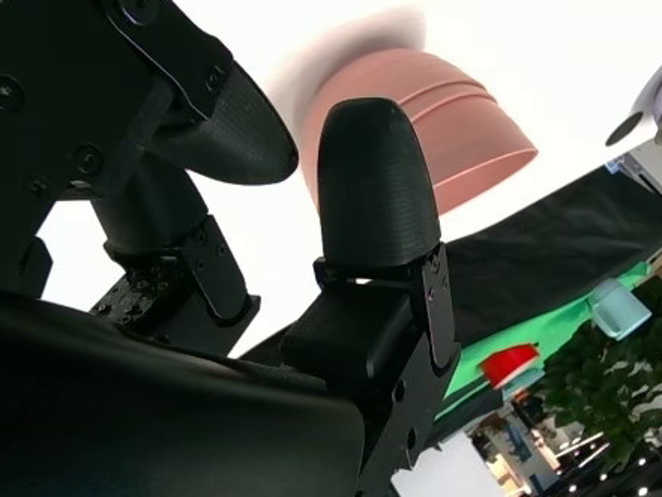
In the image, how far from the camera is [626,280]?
1.067m

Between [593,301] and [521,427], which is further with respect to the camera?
[521,427]

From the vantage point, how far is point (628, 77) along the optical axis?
0.606 meters

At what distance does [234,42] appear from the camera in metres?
0.283

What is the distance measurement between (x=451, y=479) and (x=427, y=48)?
7.754 feet

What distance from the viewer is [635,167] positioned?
104.3 cm

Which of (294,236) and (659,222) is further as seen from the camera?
(659,222)

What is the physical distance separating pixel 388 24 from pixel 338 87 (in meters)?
0.045

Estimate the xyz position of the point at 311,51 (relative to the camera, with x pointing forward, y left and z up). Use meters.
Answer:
(0.317, 0.010, 0.104)

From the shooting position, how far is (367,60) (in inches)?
13.09

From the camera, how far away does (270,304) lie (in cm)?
54.2

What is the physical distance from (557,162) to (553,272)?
0.309m

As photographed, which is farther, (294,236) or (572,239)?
(572,239)

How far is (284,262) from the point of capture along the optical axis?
1.616ft

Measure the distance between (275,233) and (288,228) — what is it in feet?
0.039

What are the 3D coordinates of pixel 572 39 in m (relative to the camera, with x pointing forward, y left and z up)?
(0.472, -0.198, 0.171)

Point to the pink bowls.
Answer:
[427, 140]

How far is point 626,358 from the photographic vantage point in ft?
12.428
